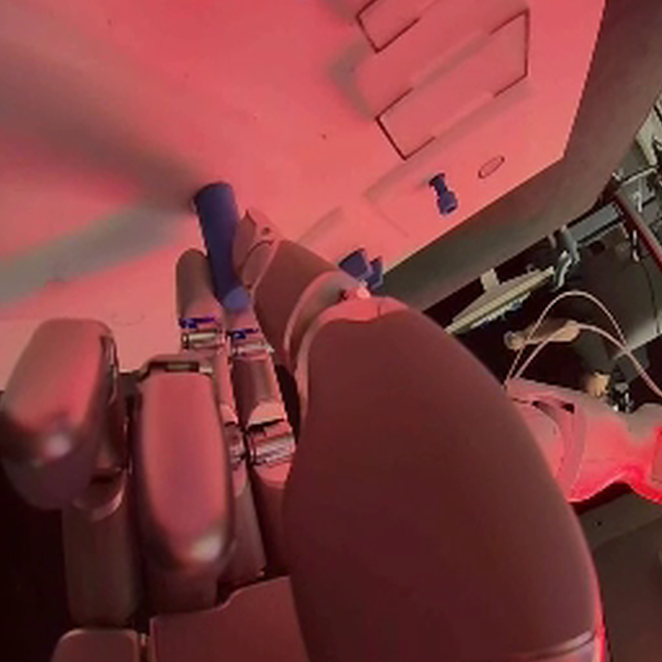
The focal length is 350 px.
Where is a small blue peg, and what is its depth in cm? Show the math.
Pixel: (218, 221)
Endpoints: (210, 184), (240, 310)
Apparent size = sqrt((240 - 210)^2 + (310 - 184)^2) = 130 px
True size: about 4.5 cm
Distance = focal length * true size / apparent size = 350 * 4.5 / 130 = 12.1 cm
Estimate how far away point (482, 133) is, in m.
0.177
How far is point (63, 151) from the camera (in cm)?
8.4
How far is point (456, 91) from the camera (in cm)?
12.1
